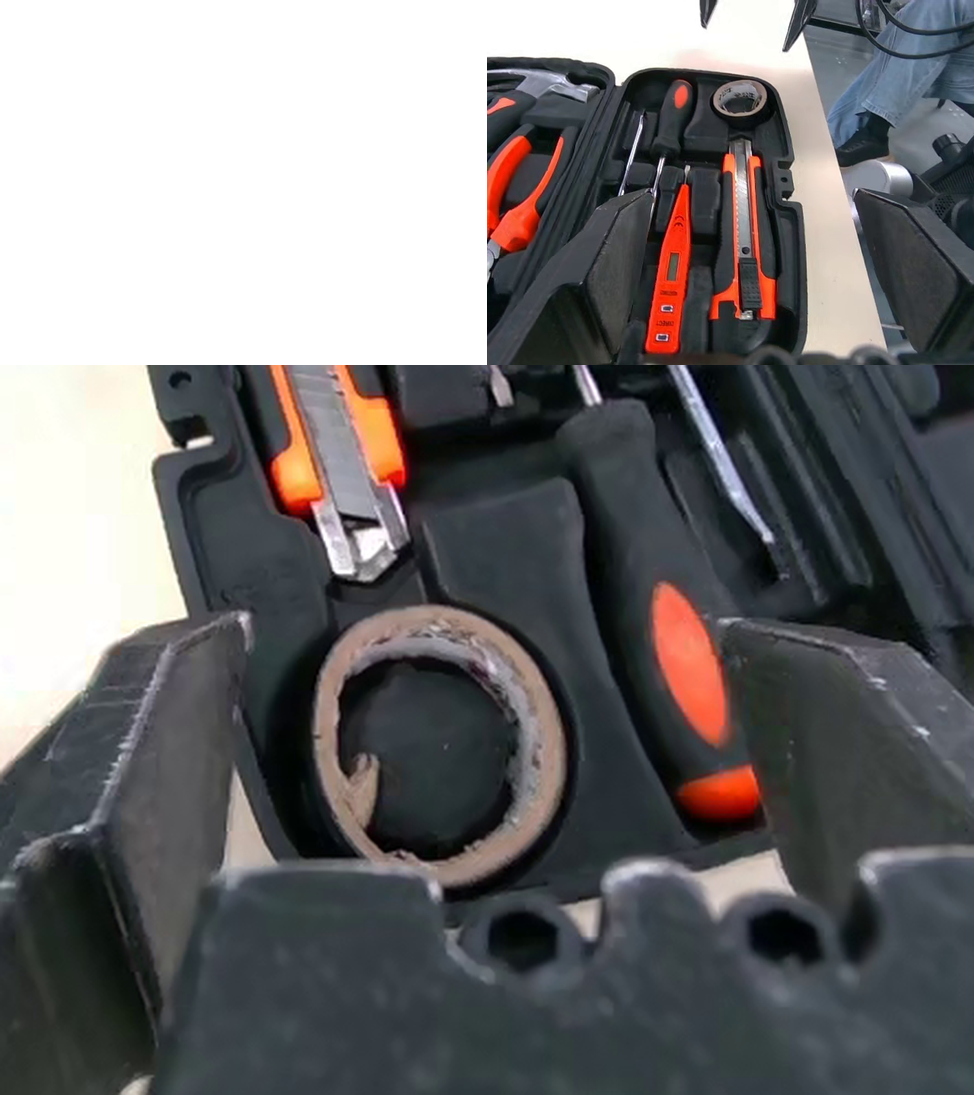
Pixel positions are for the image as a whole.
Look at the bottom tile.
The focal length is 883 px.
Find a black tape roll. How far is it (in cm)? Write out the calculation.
Location: (441, 744)
Edge pixels: (312, 746), (566, 746)
Span in the image = 566 − 312 = 254 px
Actual span ≈ 4.8 cm
Distance = focal length × actual span ÷ span in the image = 883 × 4.8 ÷ 254 = 16.7 cm
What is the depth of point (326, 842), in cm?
16.2
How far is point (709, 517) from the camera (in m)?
0.197
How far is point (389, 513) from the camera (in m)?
0.191
